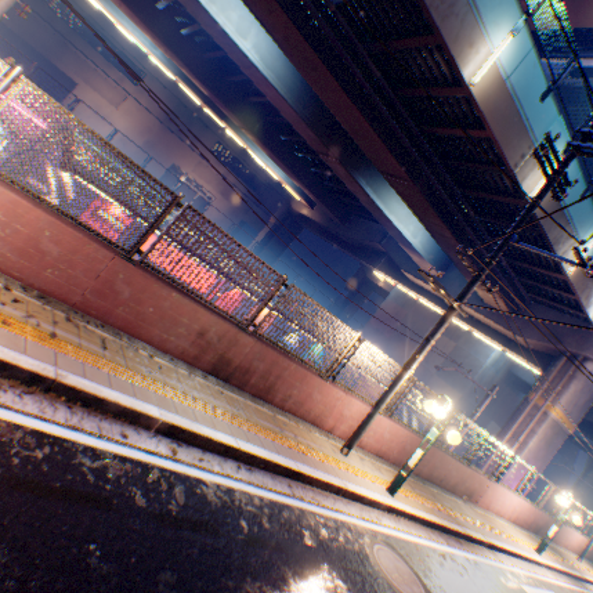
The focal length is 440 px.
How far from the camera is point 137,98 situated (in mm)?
44285

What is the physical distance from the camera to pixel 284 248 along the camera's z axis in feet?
152

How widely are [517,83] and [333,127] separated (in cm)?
920

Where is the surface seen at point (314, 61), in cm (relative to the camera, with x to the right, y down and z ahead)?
(58, -727, 1289)

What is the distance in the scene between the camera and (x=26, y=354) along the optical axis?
507 centimetres

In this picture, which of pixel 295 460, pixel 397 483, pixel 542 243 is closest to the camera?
pixel 295 460

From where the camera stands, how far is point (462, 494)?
15238mm

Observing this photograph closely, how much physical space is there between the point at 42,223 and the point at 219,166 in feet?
156

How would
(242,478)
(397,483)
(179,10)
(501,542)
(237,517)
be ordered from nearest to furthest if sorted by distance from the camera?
(237,517), (242,478), (397,483), (501,542), (179,10)

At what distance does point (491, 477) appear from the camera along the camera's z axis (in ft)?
51.9

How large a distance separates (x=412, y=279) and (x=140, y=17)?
22.9 meters

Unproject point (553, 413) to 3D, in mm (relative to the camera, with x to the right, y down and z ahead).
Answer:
(12039, 5362, 20421)

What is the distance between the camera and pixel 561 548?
73.9 ft

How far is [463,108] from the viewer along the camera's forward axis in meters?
12.6

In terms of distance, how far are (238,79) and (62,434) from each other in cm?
2547

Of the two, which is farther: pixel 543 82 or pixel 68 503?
pixel 543 82

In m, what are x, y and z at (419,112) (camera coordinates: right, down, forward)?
(4.30, -6.42, 14.47)

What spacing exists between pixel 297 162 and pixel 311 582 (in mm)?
29397

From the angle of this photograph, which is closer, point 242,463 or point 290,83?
point 242,463

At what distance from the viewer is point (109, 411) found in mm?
5529

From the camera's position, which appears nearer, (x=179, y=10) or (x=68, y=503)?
(x=68, y=503)

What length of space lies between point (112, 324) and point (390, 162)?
39.7ft

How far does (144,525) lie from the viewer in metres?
4.47
